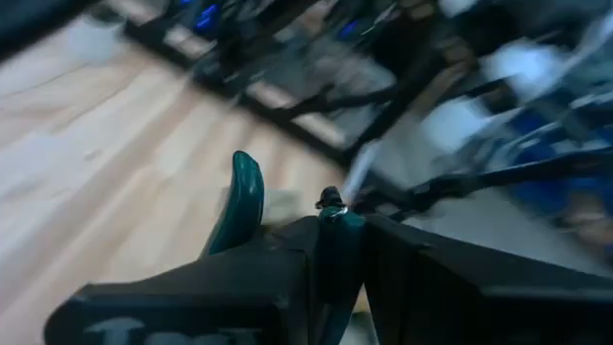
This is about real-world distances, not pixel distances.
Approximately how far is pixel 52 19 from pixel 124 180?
1.226 feet

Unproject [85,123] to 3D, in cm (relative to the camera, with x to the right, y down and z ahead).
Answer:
(-32.7, -7.2, 46.8)

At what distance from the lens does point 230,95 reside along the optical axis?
720 millimetres

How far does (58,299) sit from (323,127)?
0.636 metres

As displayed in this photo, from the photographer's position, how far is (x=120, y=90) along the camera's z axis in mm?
559

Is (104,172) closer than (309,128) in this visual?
Yes

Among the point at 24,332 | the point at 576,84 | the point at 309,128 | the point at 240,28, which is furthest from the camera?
the point at 576,84

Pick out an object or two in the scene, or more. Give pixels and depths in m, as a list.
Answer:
- shears (246, 197): 0.097 m

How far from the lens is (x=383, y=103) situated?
706mm

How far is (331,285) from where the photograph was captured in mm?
96

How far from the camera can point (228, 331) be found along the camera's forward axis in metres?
0.040

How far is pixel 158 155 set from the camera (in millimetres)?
505

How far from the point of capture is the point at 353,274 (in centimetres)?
9.5

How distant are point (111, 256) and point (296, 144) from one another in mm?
480

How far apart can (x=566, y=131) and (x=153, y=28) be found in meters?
4.624

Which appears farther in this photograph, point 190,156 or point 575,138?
point 575,138

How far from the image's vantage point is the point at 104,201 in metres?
0.403

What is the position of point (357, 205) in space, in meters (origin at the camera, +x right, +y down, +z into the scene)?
(0.116, 0.076, 0.734)
